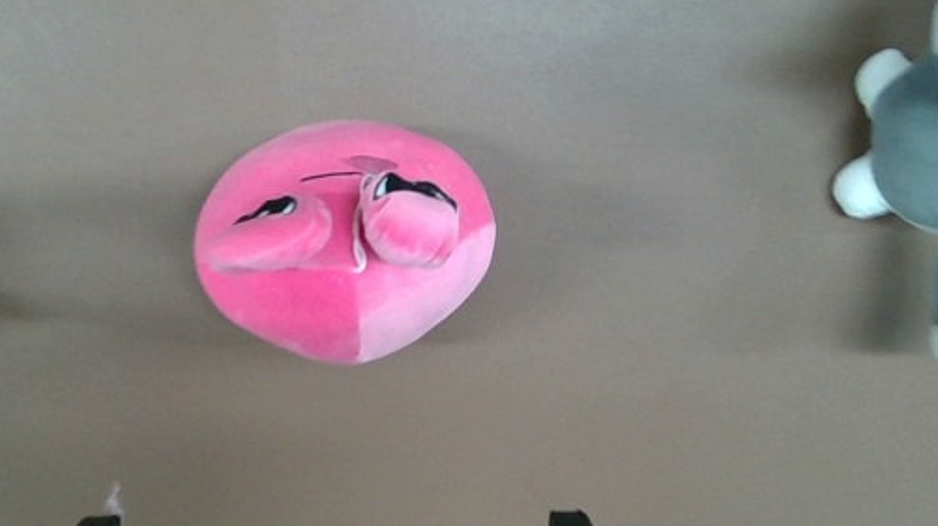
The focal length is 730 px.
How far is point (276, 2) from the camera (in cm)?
49.8
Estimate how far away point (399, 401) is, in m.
0.562
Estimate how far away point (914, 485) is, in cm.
55.4
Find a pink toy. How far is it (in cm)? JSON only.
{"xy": [349, 233], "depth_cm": 37.3}
